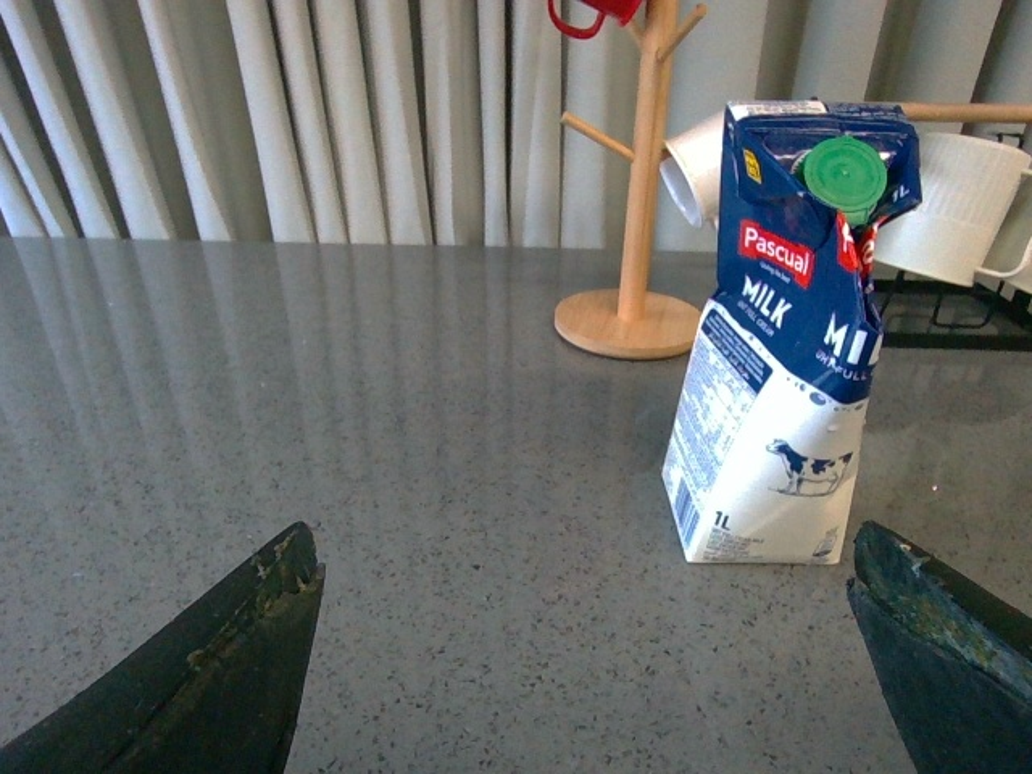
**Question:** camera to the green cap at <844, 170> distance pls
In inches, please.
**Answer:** Looks like 9.0 in.

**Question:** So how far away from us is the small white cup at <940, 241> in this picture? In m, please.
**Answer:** Looks like 0.471 m.

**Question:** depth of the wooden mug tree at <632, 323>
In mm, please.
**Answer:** Its depth is about 537 mm.

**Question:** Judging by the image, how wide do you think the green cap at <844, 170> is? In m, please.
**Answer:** About 0.029 m.

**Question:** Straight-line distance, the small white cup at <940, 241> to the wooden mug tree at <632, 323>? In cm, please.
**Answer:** ~23.3 cm

